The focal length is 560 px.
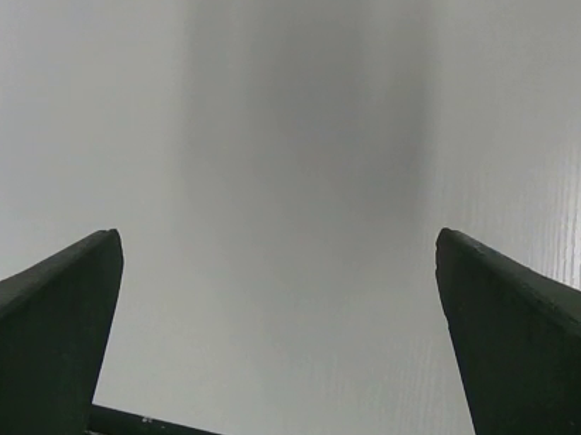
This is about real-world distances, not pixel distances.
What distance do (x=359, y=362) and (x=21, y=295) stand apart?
293 millimetres

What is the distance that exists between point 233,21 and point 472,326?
29.8 centimetres

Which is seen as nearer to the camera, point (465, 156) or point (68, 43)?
point (465, 156)

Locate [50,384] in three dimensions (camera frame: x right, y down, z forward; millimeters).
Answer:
(-46, 32, 106)

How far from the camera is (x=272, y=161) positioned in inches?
14.46

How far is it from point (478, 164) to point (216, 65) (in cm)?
18.3

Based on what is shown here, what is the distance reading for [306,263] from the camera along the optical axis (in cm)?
36.8

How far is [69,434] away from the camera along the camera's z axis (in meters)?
0.12

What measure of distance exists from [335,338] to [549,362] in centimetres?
28.3

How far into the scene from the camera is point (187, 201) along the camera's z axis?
1.280ft

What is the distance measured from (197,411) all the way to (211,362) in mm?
40

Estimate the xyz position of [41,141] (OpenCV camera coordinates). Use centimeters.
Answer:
(-19.6, -6.0, 42.5)

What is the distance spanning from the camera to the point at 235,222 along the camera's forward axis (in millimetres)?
380

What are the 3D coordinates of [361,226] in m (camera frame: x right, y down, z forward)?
(0.044, 0.005, 0.353)

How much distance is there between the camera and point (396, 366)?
0.36 metres

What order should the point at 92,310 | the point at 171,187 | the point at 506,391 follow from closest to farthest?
the point at 506,391 < the point at 92,310 < the point at 171,187

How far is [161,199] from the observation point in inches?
15.61

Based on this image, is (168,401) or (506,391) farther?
(168,401)

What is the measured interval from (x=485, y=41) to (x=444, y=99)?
0.04 meters

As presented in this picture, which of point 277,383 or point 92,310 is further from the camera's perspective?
point 277,383

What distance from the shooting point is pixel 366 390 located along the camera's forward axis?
1.195 feet

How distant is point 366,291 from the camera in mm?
357

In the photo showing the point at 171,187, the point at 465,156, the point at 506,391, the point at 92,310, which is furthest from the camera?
the point at 171,187
